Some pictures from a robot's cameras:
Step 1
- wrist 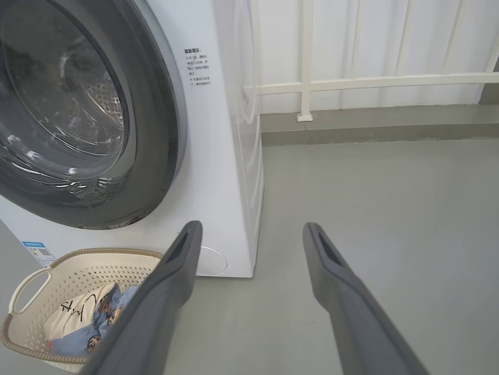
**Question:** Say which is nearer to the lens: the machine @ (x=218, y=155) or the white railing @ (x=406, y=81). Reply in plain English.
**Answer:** It's the machine.

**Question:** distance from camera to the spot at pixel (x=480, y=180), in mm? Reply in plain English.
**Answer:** It's roughly 832 millimetres from the lens.

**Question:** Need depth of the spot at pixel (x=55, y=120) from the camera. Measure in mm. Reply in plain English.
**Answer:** Looks like 473 millimetres.

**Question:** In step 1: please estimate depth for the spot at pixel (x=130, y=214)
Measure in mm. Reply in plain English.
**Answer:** 457 millimetres or so.

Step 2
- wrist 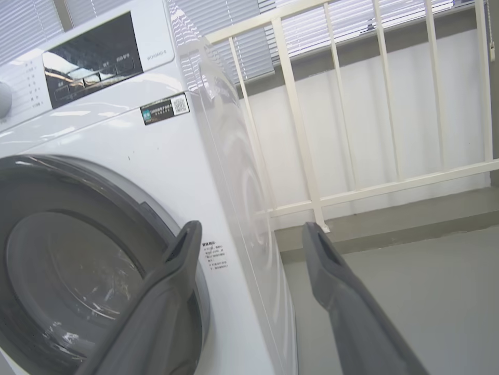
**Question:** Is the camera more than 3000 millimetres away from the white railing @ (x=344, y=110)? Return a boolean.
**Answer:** False

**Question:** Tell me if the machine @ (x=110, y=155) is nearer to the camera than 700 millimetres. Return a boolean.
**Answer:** True

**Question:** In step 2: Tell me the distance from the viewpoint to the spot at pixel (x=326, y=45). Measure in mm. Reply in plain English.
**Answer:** The spot at pixel (x=326, y=45) sits about 981 millimetres away.

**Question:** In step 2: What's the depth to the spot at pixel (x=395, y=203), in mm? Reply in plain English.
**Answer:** Its depth is about 1284 millimetres.

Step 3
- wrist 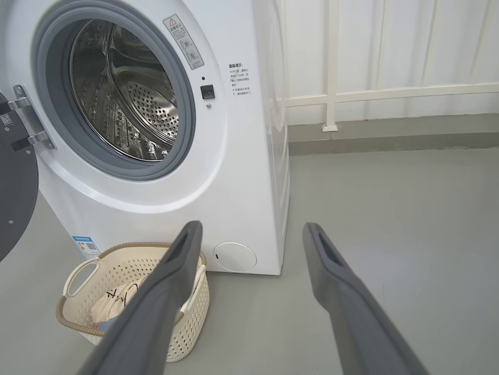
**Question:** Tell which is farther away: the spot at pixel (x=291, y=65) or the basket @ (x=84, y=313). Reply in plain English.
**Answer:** The spot at pixel (x=291, y=65) is deeper.

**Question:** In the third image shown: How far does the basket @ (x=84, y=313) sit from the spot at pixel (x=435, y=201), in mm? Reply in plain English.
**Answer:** About 1002 millimetres apart.

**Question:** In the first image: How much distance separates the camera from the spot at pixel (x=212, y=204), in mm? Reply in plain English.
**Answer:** It's roughly 475 millimetres from the lens.

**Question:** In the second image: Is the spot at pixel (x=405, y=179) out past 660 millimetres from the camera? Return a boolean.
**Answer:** True

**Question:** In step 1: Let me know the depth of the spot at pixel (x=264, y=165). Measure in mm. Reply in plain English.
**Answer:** 1061 millimetres.

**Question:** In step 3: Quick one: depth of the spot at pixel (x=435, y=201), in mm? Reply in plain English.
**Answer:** Approximately 816 millimetres.

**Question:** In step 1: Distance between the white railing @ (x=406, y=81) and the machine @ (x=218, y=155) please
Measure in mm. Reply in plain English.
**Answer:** Around 1047 millimetres.

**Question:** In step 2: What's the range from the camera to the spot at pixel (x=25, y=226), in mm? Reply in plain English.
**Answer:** Looks like 432 millimetres.

